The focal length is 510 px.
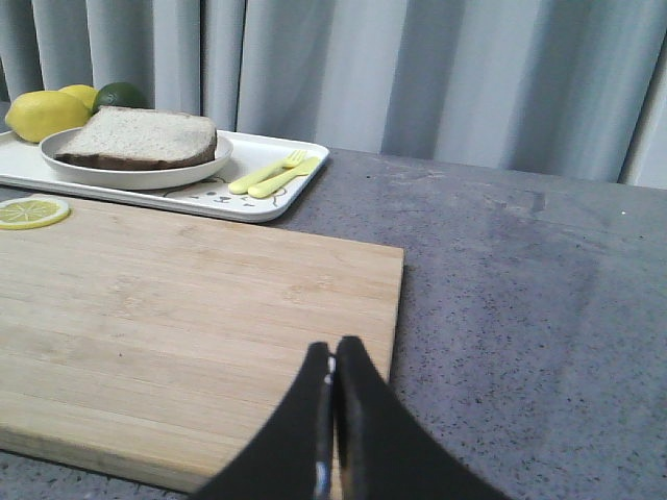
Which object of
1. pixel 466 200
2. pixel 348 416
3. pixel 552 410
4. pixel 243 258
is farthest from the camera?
pixel 466 200

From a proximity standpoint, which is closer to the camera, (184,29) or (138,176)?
(138,176)

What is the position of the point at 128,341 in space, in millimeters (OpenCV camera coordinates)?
(-110, 56, 281)

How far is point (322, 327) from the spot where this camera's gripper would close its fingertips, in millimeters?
192

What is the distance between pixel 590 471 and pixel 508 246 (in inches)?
10.12

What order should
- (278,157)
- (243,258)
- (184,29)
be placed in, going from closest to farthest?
(243,258) → (278,157) → (184,29)

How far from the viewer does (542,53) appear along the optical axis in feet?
2.181

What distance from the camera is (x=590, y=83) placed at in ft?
2.219

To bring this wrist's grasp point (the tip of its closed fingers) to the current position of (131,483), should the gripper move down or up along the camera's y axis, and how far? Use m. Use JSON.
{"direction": "down", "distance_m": 0.074}

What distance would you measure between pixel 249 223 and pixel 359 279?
0.510 ft

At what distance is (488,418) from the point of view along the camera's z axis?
0.902ft

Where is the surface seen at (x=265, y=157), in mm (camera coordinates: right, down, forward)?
(-83, -102, 651)

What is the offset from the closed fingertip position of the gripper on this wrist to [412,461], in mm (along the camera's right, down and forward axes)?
(8, -2, -49)

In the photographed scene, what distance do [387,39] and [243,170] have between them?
27.5 centimetres

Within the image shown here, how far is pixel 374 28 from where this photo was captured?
696mm

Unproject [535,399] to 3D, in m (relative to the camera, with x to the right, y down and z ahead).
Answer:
(0.116, 0.091, 0.292)

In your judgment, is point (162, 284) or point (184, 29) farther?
point (184, 29)

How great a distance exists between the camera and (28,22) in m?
0.805

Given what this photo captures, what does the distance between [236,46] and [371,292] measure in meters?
0.512

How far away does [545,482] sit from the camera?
241mm

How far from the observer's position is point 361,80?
0.732 meters

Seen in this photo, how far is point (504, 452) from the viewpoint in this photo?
25.5cm

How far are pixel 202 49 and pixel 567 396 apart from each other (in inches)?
26.05

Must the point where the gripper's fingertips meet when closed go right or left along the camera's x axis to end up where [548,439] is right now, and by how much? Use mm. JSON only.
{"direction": "right", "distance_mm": 109}

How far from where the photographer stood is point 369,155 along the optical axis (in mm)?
719

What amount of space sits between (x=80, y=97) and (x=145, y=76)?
0.558 feet

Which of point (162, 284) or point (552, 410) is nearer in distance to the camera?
point (552, 410)
